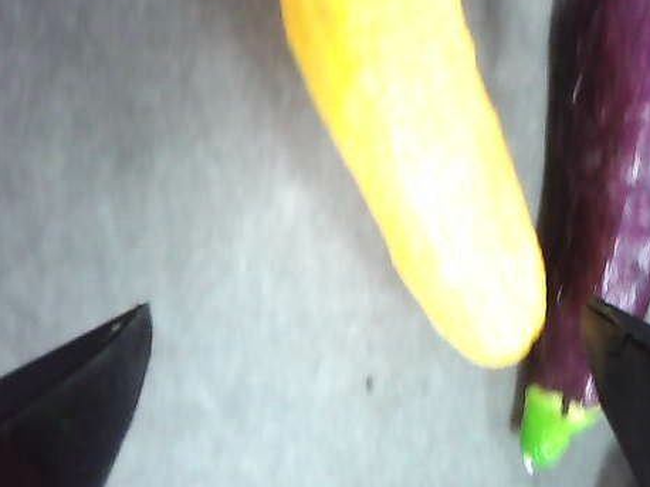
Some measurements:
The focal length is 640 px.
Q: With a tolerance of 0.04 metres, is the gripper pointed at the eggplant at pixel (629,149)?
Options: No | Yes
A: No
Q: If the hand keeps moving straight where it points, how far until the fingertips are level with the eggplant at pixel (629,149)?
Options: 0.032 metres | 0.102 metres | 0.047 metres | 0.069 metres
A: 0.069 metres
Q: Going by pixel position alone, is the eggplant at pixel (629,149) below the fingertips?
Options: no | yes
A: no
